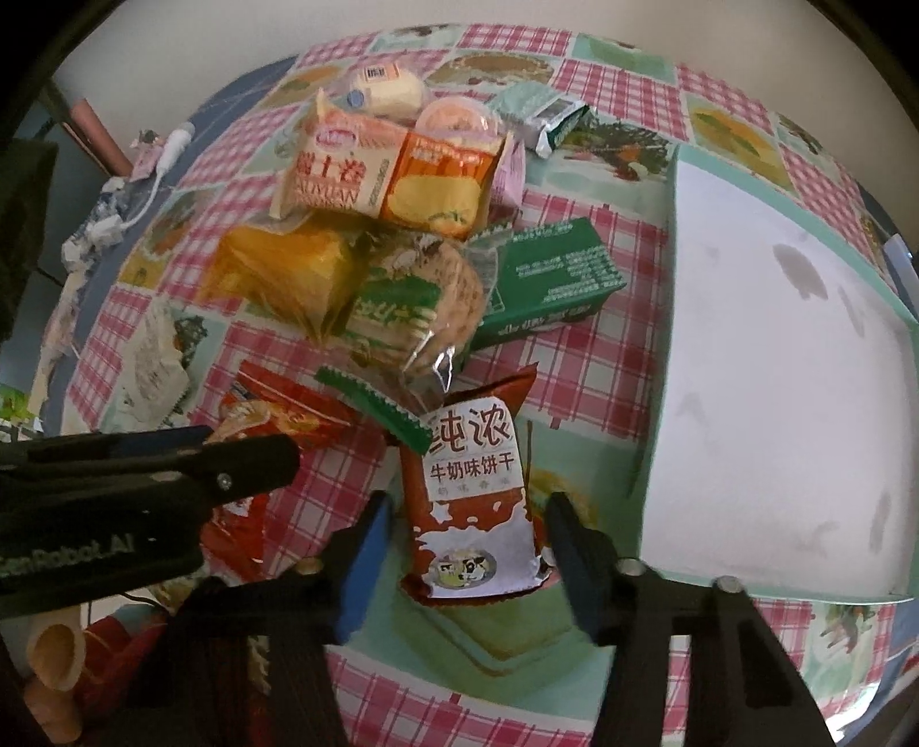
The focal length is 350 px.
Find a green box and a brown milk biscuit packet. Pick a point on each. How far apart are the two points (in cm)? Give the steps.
Green box: at (552, 282), depth: about 12.7 cm
Brown milk biscuit packet: at (477, 506), depth: about 10.8 cm
Offset across the image: about 8.4 cm
Depth offset = 12.7 - 10.8 = 1.9 cm
Straight-line distance = sqrt(offset across the image^2 + depth offset^2) = sqrt(8.4^2 + 1.9^2) = 8.6 cm
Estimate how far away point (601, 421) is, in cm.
13.8
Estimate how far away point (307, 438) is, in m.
0.124
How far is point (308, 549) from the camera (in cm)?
13.2
